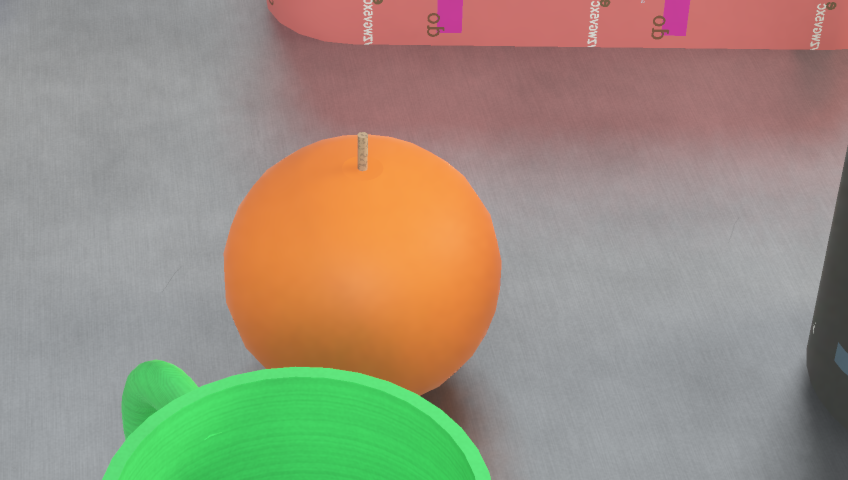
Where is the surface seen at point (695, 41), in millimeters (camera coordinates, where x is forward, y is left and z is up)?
(629, -91, 67)

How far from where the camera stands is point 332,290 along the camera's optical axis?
450mm

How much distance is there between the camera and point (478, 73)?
61.6 centimetres

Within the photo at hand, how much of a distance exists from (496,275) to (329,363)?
50 mm

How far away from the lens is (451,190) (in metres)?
0.467

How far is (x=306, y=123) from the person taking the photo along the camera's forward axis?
59.2 cm

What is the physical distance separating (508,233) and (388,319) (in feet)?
0.352

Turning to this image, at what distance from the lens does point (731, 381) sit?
19.83 inches

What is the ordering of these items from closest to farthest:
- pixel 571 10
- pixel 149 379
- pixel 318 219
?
1. pixel 149 379
2. pixel 318 219
3. pixel 571 10

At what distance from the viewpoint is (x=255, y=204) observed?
0.468m

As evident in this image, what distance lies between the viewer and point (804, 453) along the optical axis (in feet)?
1.585

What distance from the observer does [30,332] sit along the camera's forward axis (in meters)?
0.513

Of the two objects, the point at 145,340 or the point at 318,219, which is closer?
the point at 318,219

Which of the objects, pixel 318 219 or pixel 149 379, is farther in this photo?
pixel 318 219

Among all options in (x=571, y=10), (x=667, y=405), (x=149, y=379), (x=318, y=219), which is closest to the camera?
(x=149, y=379)

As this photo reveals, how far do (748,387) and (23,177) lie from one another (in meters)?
0.226

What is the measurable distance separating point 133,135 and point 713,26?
0.196 m

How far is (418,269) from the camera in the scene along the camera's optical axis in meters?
0.452

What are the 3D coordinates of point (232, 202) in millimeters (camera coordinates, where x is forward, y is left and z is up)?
(560, 57, 11)

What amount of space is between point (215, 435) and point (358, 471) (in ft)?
0.107

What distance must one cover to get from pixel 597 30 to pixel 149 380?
274mm

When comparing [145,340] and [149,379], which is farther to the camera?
[145,340]

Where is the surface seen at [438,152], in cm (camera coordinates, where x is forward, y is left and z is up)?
(58.2, -0.5, 2.7)
